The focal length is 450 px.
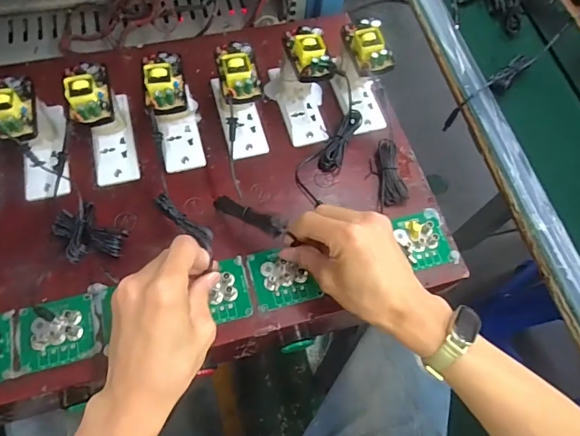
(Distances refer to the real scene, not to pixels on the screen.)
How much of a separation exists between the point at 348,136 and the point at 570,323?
315mm

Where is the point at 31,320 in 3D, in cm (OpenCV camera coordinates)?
(-24.6, 9.8, 42.7)

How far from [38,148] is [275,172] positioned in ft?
0.850

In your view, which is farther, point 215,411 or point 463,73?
point 215,411

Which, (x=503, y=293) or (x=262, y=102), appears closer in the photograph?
(x=262, y=102)

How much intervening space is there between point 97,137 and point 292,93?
0.747 feet

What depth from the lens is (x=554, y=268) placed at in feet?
1.624

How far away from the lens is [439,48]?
2.048 feet

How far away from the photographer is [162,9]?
0.683 meters

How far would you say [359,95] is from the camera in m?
0.562

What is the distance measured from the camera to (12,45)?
64.0 cm

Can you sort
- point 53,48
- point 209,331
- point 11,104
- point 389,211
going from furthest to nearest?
1. point 53,48
2. point 389,211
3. point 11,104
4. point 209,331

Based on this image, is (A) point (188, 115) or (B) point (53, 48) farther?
(B) point (53, 48)

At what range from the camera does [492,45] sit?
2.129ft

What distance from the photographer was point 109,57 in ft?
1.880

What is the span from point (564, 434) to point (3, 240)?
524mm

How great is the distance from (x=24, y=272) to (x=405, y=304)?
1.205 feet

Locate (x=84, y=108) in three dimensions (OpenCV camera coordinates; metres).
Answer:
(-0.193, -0.103, 0.422)

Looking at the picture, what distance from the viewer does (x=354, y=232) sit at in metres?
0.373

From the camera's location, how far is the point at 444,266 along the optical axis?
478 mm

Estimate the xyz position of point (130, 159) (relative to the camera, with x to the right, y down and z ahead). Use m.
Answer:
(-0.179, -0.066, 0.505)

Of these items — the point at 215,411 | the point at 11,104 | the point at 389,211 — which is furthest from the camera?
the point at 215,411

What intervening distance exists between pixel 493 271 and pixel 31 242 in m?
1.052
